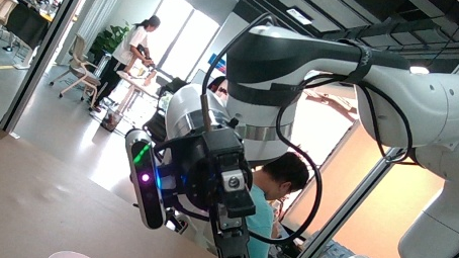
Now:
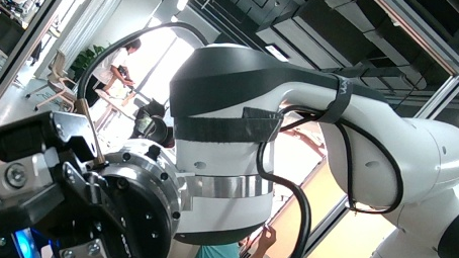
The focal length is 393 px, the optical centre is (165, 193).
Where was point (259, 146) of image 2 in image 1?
moved
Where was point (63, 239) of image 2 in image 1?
moved
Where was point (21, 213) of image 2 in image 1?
moved
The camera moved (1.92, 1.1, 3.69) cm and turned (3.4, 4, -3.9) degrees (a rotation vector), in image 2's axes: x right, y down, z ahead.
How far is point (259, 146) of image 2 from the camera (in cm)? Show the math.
In image 1: it moved, so can't triangulate
Estimated depth ~ 34.9 cm
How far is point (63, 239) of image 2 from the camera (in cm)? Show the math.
In image 1: it moved, so can't triangulate
Estimated depth ~ 23.3 cm
